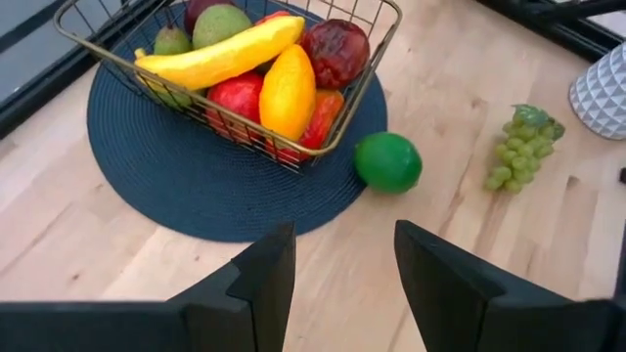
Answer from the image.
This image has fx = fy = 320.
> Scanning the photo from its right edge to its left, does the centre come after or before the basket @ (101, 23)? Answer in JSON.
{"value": "before"}
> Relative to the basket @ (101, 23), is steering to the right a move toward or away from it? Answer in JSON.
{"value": "away from"}
